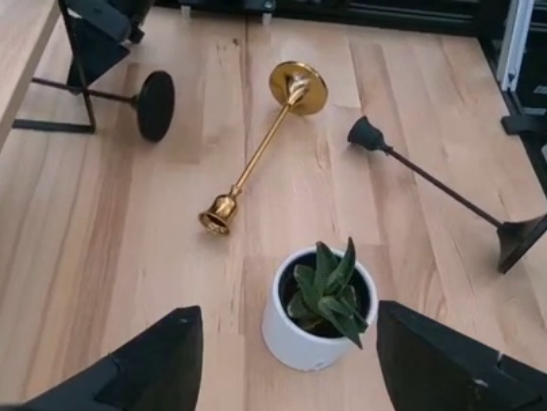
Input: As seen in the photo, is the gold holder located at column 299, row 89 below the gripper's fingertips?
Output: no
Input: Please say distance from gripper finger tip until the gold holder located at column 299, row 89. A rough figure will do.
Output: 40 centimetres
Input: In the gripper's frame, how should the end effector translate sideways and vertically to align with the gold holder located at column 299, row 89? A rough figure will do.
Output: 4 centimetres to the right; 5 centimetres up
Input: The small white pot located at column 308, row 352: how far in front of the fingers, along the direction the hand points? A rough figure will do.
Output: 17 centimetres
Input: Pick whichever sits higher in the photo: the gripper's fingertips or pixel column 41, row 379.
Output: the gripper's fingertips
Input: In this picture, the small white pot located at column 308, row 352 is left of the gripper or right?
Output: right
